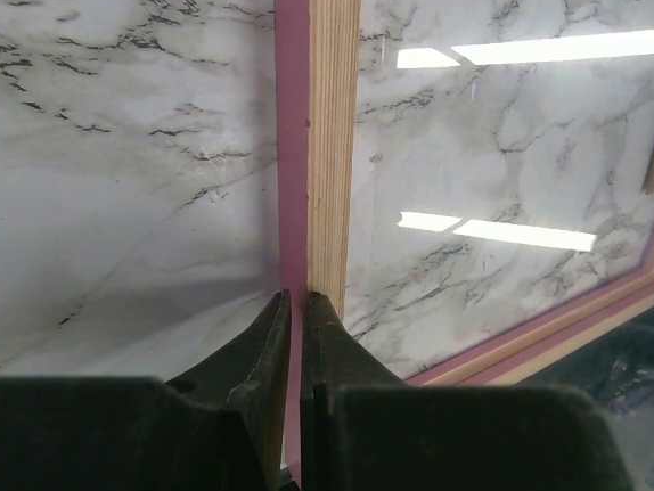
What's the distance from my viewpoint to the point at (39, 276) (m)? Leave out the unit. 0.12
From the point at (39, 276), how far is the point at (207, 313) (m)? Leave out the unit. 0.05
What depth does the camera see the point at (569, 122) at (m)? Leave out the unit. 0.22
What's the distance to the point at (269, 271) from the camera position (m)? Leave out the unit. 0.16
